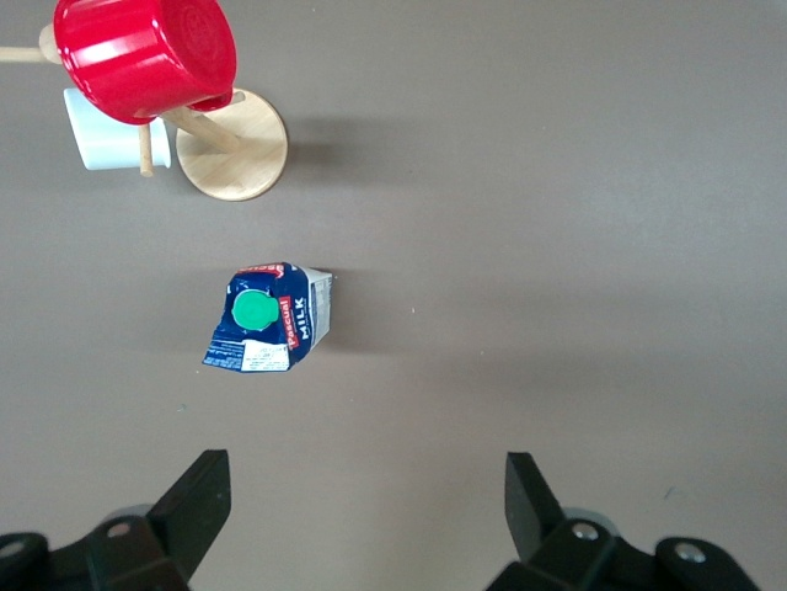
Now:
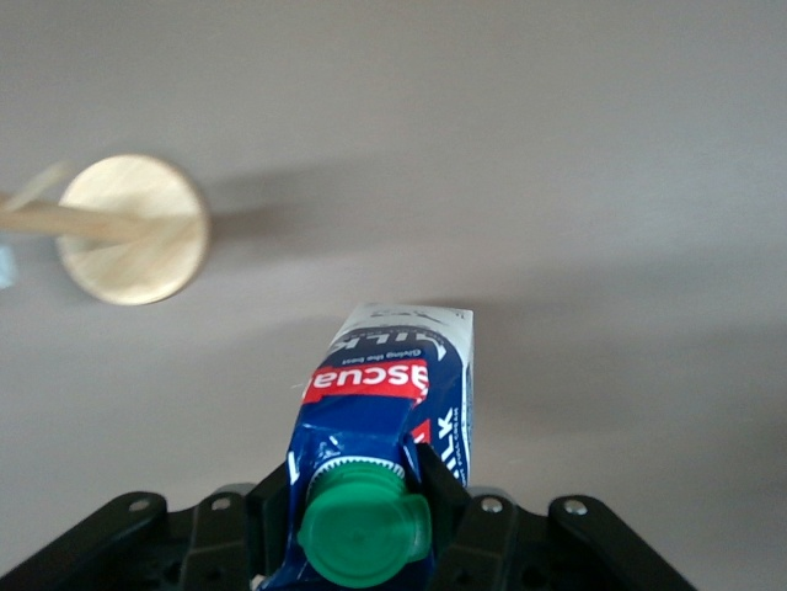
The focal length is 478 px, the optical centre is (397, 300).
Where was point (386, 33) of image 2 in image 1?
[437, 32]
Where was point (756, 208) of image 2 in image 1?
[669, 199]
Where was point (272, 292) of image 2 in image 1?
[327, 206]
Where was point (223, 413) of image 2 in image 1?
hidden
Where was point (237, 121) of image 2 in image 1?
[320, 77]
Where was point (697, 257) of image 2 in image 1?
[625, 227]
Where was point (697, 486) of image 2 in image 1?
[599, 384]
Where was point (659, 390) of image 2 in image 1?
[584, 314]
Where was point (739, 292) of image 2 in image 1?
[648, 255]
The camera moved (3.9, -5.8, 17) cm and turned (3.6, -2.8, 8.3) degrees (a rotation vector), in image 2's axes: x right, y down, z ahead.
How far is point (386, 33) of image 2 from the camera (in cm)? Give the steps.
Match in image 1: (437, 32)
Lens distortion: small
Without the rotation = (437, 32) rotated by (-3.6, 2.8, -8.3) degrees = (423, 65)
Shift in x = 423 - 386 = 37 px
Pixels from centre = 423 - 397 = 26 px
Depth = (focal length × move right - pixels from centre × move ahead) / shift = (478 × 3.9 - 26 × 17) / 37 = (1864.2 - 442) / 37 = 1422.2 / 37 = 38.4 cm
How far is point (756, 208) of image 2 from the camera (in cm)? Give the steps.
Match in image 1: (669, 199)
Lens distortion: small
Without the rotation = (669, 199) rotated by (-3.6, 2.8, -8.3) degrees = (681, 187)
Shift in x = 681 - 756 = -75 px
Pixels from centre = 681 - 397 = 284 px
Depth = (focal length × move right - pixels from centre × move ahead) / shift = (478 × 3.9 - 284 × 17) / (-75) = (1864.2 - 4828) / (-75) = -2963.8 / (-75) = 39.5 cm
